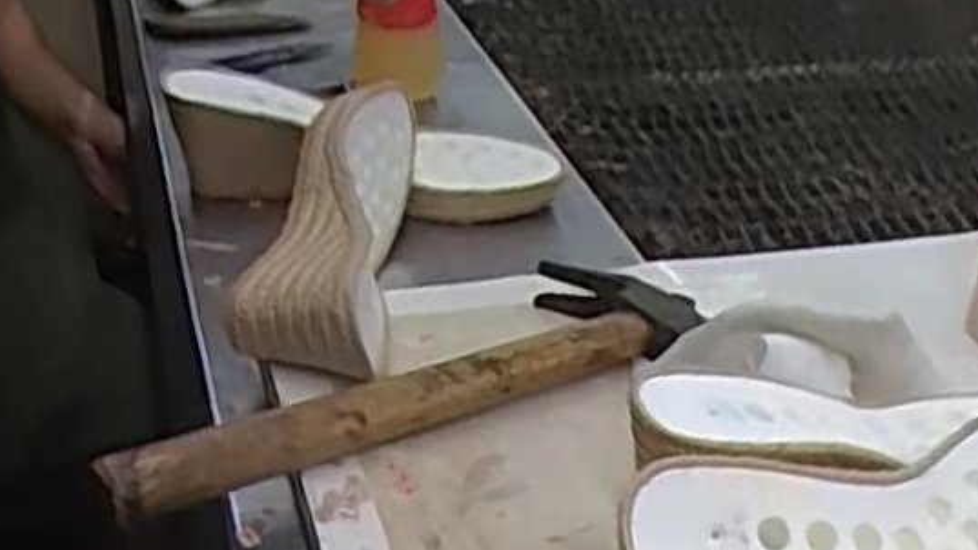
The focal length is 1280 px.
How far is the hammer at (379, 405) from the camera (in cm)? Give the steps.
Opposite edges: (105, 486), (690, 297)
Physical size across the line of sight ≈ 28.7 cm
Size in pixels = √((690 − 105)² + (486 − 297)²) = 615 px
Distance from the camera = focal length × physical size / size in pixels = 1280 × 28.7 / 615 = 59.7 cm
